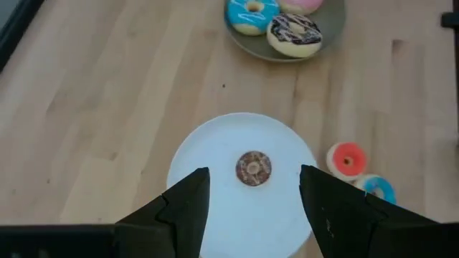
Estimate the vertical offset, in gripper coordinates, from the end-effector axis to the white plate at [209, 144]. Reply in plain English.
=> The up/down offset of the white plate at [209, 144] from the tool axis, in the gripper frame, is 2.9 inches down.
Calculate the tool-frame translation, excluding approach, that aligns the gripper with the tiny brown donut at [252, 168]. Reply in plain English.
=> It's 0.7 inches to the right and 3.7 inches down.
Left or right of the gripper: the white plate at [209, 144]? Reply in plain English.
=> Left.
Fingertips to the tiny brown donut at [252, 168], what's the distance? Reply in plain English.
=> About 7.7 inches.
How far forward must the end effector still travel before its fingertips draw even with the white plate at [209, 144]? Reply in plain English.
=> That'd be 8.1 inches.
